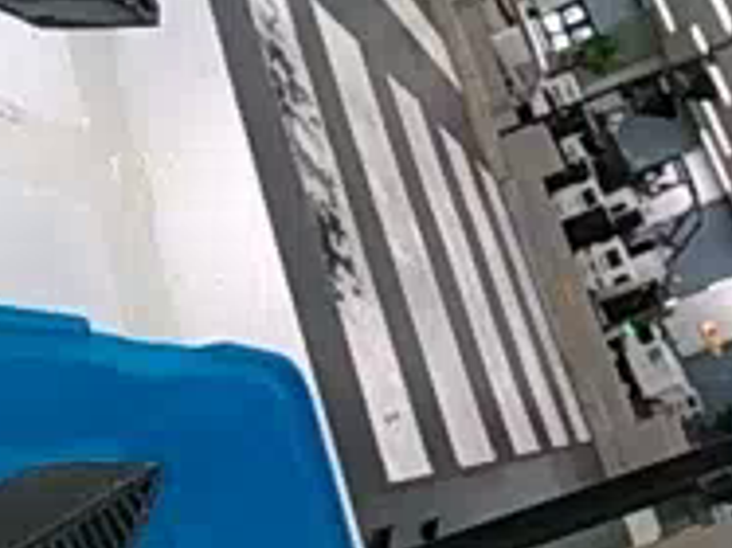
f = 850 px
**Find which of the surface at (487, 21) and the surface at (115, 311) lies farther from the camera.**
The surface at (487, 21) is further.

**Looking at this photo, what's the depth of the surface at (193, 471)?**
Depth: 0.45 meters.

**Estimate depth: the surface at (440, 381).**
Roughly 3.47 meters from the viewpoint.

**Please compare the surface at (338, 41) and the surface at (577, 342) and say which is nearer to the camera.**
The surface at (338, 41) sits closer.

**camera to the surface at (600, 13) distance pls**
It's 7.92 meters away.

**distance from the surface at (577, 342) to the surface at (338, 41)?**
About 4.13 meters apart.

